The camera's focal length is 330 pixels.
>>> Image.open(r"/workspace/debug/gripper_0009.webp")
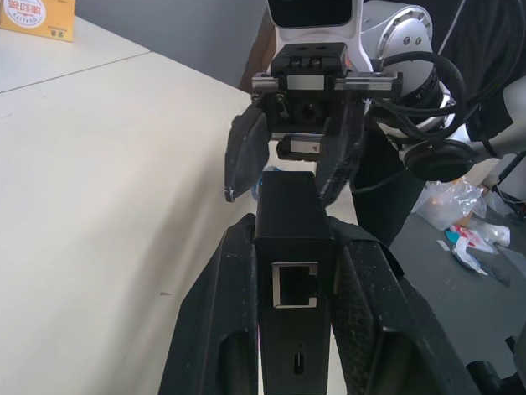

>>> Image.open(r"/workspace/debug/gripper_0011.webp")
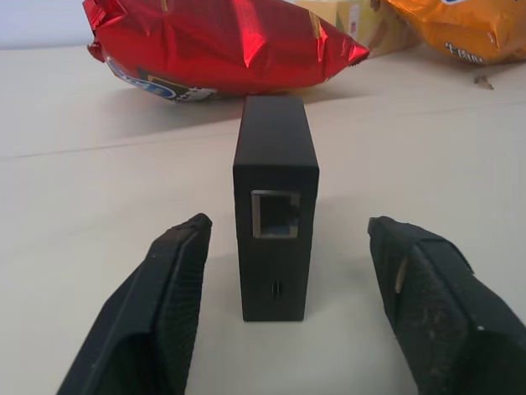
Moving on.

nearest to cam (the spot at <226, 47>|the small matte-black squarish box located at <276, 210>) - the small matte-black squarish box located at <276, 210>
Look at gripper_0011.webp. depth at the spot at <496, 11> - 0.26 meters
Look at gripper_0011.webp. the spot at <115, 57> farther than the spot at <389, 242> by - 0.12 meters
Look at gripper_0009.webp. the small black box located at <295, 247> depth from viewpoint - 0.07 meters
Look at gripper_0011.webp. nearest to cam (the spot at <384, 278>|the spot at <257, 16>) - the spot at <384, 278>
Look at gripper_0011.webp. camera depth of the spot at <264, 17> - 0.23 meters
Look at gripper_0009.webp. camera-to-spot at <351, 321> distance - 0.07 meters
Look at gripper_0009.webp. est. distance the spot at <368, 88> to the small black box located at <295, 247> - 0.12 meters
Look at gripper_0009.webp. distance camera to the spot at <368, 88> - 0.16 meters
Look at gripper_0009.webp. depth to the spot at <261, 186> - 0.10 meters
